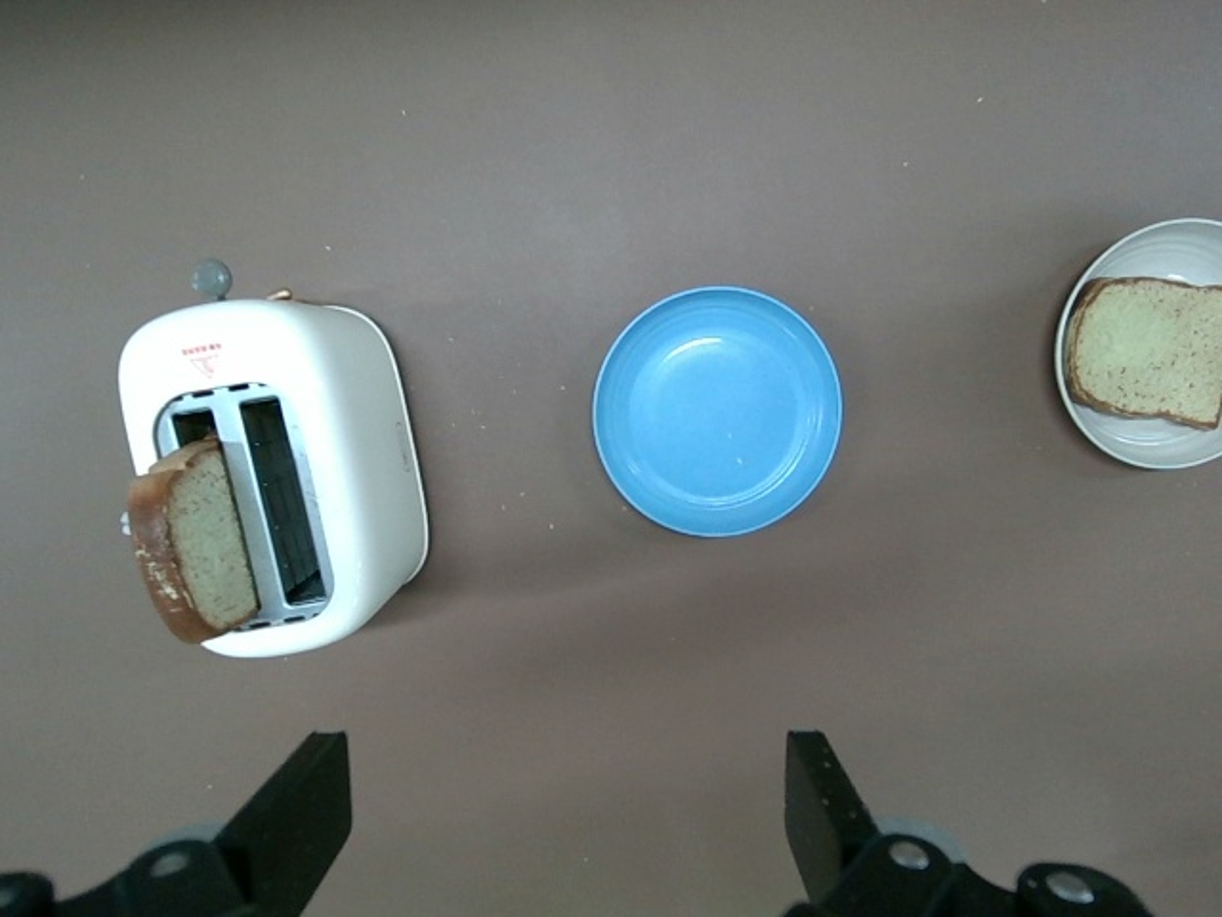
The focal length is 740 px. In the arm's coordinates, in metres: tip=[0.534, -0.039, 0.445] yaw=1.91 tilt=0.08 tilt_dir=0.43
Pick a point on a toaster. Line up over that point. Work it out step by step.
Toaster: pixel (291, 381)
Where the gripper would land: (600, 452)
Offset right in the image ~ -0.182 m
Offset up in the image ~ 0.068 m
Image right, in the arm's axes = (cos(yaw), sin(yaw)) = (cos(1.91), sin(1.91)) = (-0.333, 0.943)
Image up, in the arm's axes = (-sin(yaw), cos(yaw)) = (-0.943, -0.333)
Move = offset right * image right + offset up * image up = -0.182 * (-0.333, 0.943) + 0.068 * (-0.943, -0.333) = (-0.004, -0.194) m
Target = tip + move = (0.534, -0.039) + (-0.004, -0.194) = (0.530, -0.233) m
Length of the move = sqrt((-0.004)**2 + (-0.194)**2) = 0.194 m
Lined up before moving (within 0.02 m)? 0.194 >= 0.02, so no
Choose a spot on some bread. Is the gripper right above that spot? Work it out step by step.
Bread: pixel (184, 520)
Where the gripper would land: (600, 452)
Offset right in the image ~ -0.222 m
Offset up in the image ~ -0.002 m
Image right, in the arm's axes = (cos(yaw), sin(yaw)) = (cos(1.91), sin(1.91)) = (-0.333, 0.943)
Image up, in the arm's axes = (-sin(yaw), cos(yaw)) = (-0.943, -0.333)
Move = offset right * image right + offset up * image up = -0.222 * (-0.333, 0.943) + (-0.002) * (-0.943, -0.333) = (0.076, -0.209) m
Target = tip + move = (0.534, -0.039) + (0.076, -0.209) = (0.610, -0.248) m
Length of the move = sqrt(0.076**2 + (-0.209)**2) = 0.222 m
Lined up (within 0.02 m)? 0.222 >= 0.02, so no
